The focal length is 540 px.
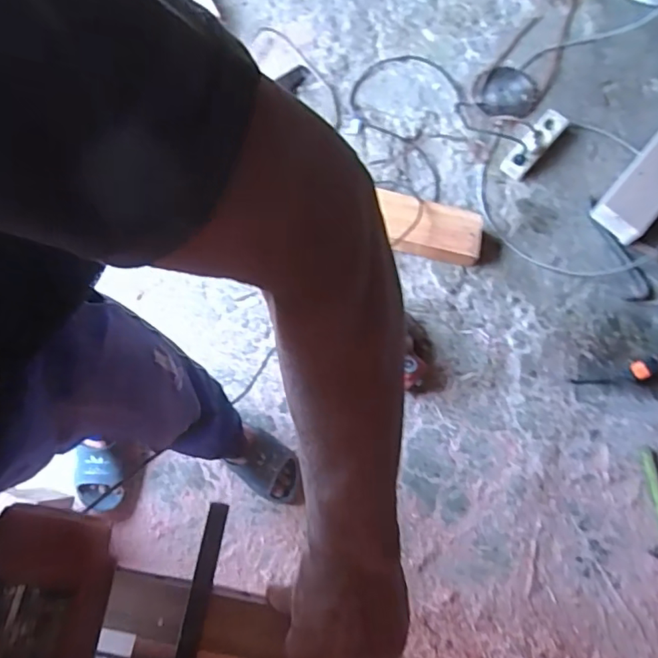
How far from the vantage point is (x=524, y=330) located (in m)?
1.34

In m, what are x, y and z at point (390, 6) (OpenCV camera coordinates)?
(0.173, -0.924, 1.596)

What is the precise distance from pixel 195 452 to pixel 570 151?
1226 mm

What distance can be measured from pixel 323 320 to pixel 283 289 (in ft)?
0.08

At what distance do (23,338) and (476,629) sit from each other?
1.12 m

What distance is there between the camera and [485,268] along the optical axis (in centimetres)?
136.5

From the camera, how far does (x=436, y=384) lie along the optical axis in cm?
127.5

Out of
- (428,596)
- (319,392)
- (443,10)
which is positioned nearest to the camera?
(319,392)

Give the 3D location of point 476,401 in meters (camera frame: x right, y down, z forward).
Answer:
(0.347, 0.174, 1.286)

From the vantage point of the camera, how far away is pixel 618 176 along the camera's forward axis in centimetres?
144.3

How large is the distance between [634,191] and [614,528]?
83.0 cm

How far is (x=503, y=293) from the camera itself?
1.36 m

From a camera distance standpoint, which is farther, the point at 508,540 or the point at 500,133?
the point at 500,133

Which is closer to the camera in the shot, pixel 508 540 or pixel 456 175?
pixel 508 540

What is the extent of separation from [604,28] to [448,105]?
1.725ft

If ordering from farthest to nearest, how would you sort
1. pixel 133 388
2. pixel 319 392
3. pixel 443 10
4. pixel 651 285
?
pixel 443 10 > pixel 651 285 > pixel 133 388 > pixel 319 392

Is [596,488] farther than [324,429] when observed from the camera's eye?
Yes

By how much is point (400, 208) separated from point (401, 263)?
0.14 meters

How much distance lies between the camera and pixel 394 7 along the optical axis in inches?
62.90

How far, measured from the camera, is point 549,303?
135.7cm

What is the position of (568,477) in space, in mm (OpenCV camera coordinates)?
(542, 340, 1240)

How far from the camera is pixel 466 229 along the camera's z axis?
4.359ft

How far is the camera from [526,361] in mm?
1320
